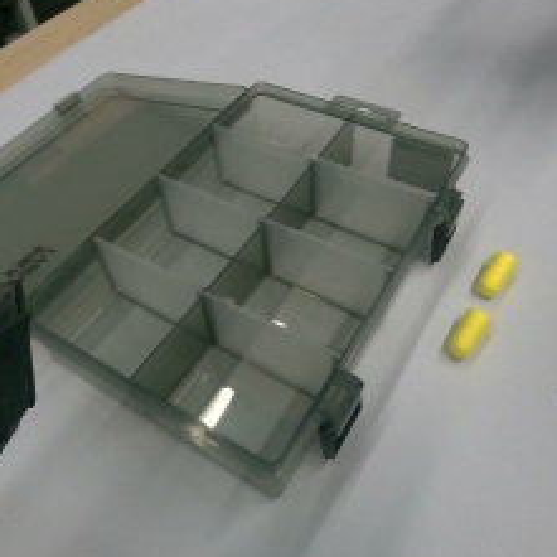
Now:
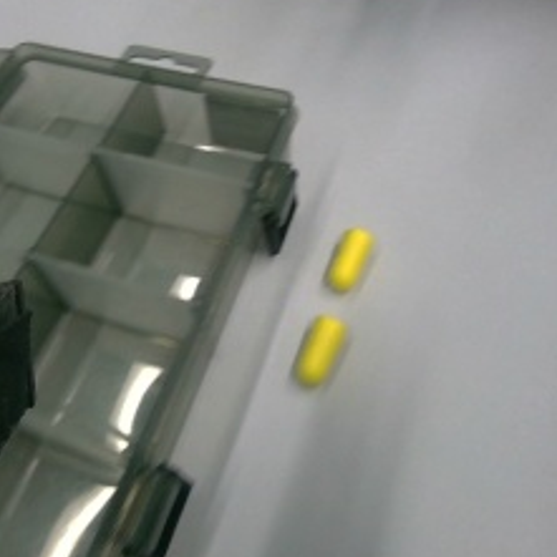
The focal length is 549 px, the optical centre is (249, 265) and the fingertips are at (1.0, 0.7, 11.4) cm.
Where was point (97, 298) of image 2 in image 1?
[297, 267]
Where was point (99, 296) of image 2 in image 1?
[301, 265]
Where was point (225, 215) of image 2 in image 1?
[408, 220]
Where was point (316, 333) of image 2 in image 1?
[466, 320]
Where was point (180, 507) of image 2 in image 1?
[355, 417]
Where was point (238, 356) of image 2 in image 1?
[398, 331]
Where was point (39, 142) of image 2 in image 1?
[269, 149]
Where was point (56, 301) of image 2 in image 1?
[264, 265]
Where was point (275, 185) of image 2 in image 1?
[448, 205]
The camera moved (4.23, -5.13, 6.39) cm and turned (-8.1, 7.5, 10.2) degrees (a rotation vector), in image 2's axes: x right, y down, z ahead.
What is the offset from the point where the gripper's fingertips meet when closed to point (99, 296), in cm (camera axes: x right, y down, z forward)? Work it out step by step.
Match in image 1: (301, 265)
Lens distortion: small
Corrected for the turn = (301, 265) rotated by (8.1, -7.5, -10.2) degrees = (222, 184)
Disparity in x = 222 - 99 = 123 px
Pixels from centre = 222 - 249 = -27 px
Depth = (focal length * move right - pixels from centre * move ahead) / disparity = (549 * 4.23 - (-27) * 6.39) / 123 = (2322.27 - (-172.53)) / 123 = 2494.8 / 123 = 20.3 cm
Right of the camera = (x - centre x) * depth / focal length = (99 - 249) * 20.3 / 549 = -5.5 cm
Down from the camera = (y - centre y) * depth / focal length = (296 - 265) * 20.3 / 549 = 1.1 cm
Offset = (right, down, depth) - fingertips = (-5.5, 1.1, 20.3) - (1.0, 0.7, 11.4) = (-6.5, 0.4, 8.9) cm
Between the fingers? no
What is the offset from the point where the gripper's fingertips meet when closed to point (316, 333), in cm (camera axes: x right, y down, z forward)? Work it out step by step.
Match in image 1: (466, 320)
Lens distortion: small
Corrected for the turn = (466, 320) rotated by (8.1, -7.5, -10.2) degrees = (386, 210)
Disparity in y = 210 - 333 = -123 px
Pixels from centre = 210 - 265 = -55 px
Depth = (focal length * move down - pixels from centre * move ahead) / disparity = (549 * (-5.13) - (-55) * 6.39) / (-123) = (-2816.37 - (-351.45)) / (-123) = -2464.92 / (-123) = 20.0 cm
Right of the camera = (x - centre x) * depth / focal length = (316 - 249) * 20.0 / 549 = 2.4 cm
Down from the camera = (y - centre y) * depth / focal length = (333 - 265) * 20.0 / 549 = 2.5 cm
Offset = (right, down, depth) - fingertips = (2.4, 2.5, 20.0) - (1.0, 0.7, 11.4) = (1.4, 1.8, 8.6) cm
Between the fingers? no
